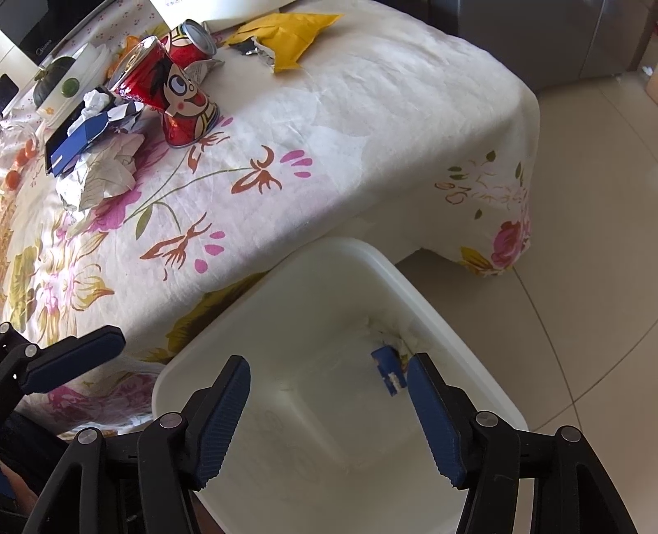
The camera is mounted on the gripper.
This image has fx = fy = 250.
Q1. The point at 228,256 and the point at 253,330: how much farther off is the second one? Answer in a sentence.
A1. The point at 253,330 is farther by 8.3 cm.

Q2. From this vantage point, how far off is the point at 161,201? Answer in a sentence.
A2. Its depth is about 17.8 cm.

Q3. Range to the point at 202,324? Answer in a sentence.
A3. That's 19.5 cm.

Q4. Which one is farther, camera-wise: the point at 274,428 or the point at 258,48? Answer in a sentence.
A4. The point at 274,428 is the more distant one.

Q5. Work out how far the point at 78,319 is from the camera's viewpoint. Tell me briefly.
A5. Depth: 16.6 cm.

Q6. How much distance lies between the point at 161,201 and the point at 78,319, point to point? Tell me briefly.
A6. Just about 11.7 cm.

